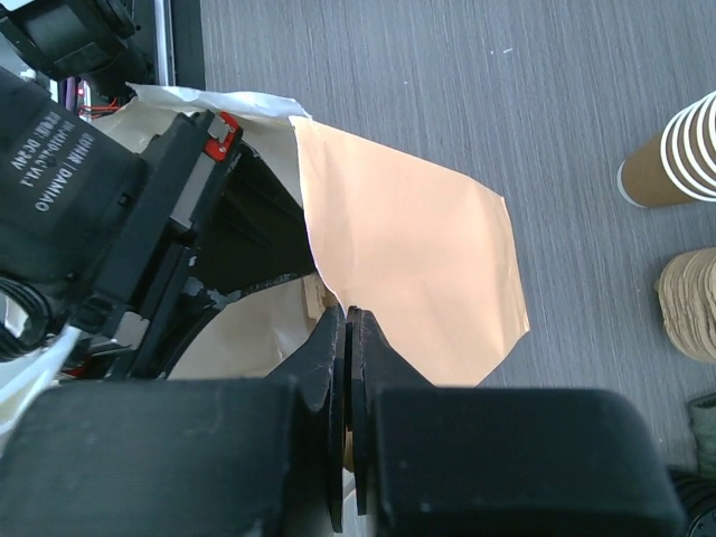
Is the spot at pixel (678, 219) at a shallower depth than the spot at pixel (74, 20)? Write 1 for yes and 0 for no.
0
Depth of the spot at pixel (243, 300) from the viewer?
44.7 cm or so.
Camera distance of the spot at pixel (320, 383)?
It's roughly 8.4 cm from the lens.
Along the viewing direction, how far away is the spot at pixel (653, 49)?
Estimated at 47.9 cm.
